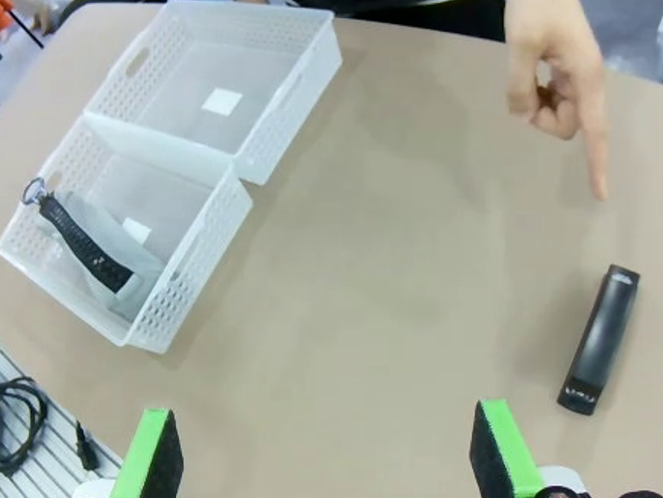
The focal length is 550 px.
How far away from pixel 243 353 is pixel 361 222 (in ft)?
0.571

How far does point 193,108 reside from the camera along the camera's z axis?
0.706 m

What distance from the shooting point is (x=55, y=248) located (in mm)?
681

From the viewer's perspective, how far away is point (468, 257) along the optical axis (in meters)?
0.496

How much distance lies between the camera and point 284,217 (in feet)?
1.910

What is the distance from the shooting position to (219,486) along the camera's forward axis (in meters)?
0.476

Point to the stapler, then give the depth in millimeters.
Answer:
[598, 339], 380 millimeters

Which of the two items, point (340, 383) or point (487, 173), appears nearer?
point (340, 383)

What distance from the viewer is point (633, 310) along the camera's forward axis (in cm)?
42.4

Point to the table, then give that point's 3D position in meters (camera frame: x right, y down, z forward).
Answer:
(408, 222), at (0.075, -0.026, 0.531)

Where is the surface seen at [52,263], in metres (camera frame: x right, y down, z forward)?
(-0.372, 0.018, 0.672)

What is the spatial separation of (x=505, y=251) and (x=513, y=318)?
0.210 feet

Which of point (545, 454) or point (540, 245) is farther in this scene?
point (540, 245)

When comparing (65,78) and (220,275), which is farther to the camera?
(65,78)

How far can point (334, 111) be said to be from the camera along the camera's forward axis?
0.622 metres

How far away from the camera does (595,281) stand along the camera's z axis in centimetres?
44.7

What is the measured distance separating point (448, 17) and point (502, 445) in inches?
28.87

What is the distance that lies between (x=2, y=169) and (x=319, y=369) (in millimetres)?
692

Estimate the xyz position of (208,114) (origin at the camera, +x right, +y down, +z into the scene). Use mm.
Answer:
(-159, -175, 691)
